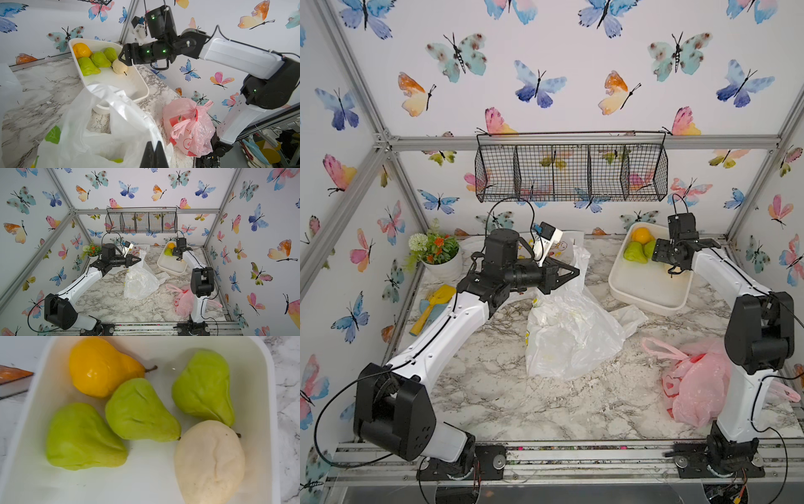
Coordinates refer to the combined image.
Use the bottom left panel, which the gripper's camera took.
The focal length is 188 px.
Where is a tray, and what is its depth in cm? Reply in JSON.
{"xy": [29, 500], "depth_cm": 19.9}
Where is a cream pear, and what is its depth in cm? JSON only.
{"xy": [210, 465], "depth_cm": 17.1}
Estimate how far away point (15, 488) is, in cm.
18.2
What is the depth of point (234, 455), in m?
0.177
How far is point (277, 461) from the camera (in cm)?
16.7
